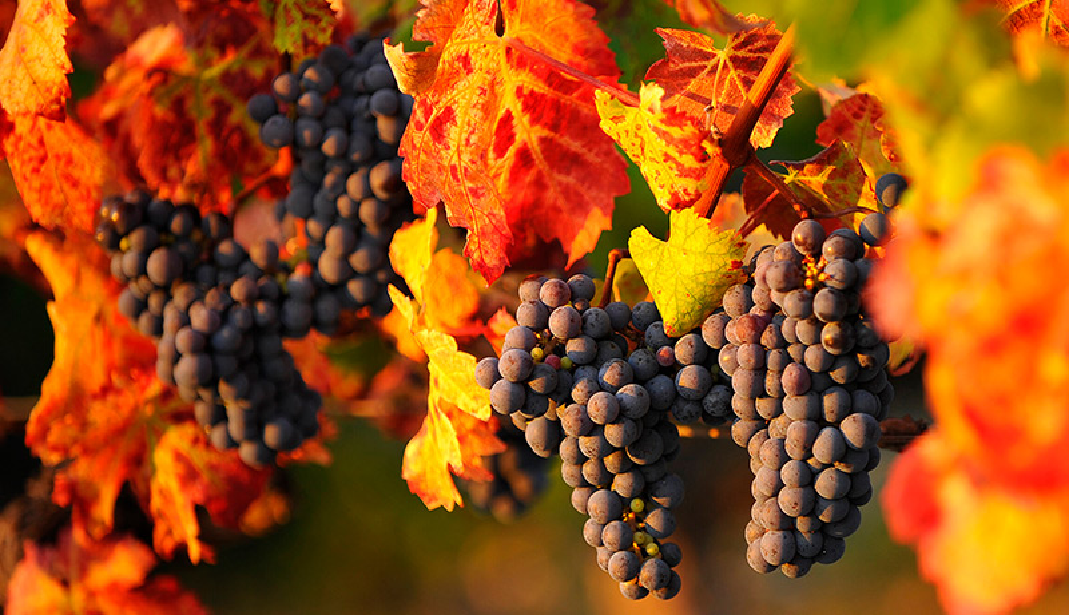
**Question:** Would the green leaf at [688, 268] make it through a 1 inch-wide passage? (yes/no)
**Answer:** no

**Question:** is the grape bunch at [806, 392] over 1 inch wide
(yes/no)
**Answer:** yes

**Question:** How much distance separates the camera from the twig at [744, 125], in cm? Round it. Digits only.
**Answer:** 48

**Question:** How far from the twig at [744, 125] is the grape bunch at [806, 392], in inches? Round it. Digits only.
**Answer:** 4

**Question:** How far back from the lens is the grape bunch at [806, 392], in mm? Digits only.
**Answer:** 468

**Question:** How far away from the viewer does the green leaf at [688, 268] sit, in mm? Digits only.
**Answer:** 488

